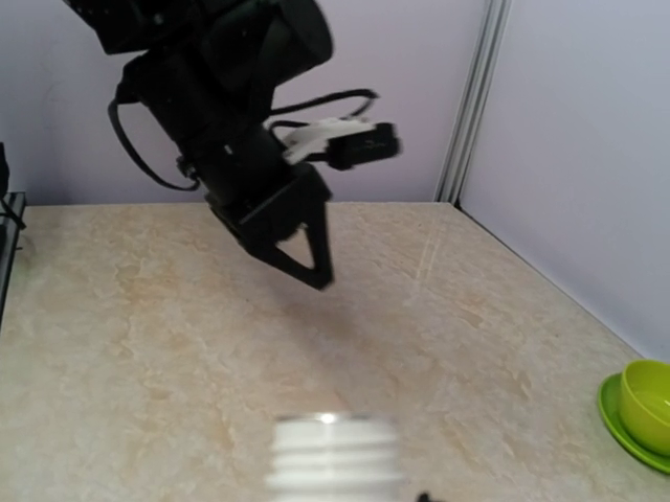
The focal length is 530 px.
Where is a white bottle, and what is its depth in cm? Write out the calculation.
Location: (333, 457)
Edges: (273, 457), (396, 457)
Size in the image = 396 - 273 = 123 px
Physical size ≈ 2.1 cm
Distance from the camera = focal length · physical size / size in the image = 530 · 2.1 / 123 = 9.0 cm
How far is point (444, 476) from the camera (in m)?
0.407
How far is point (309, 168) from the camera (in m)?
0.339
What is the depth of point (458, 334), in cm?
59.3
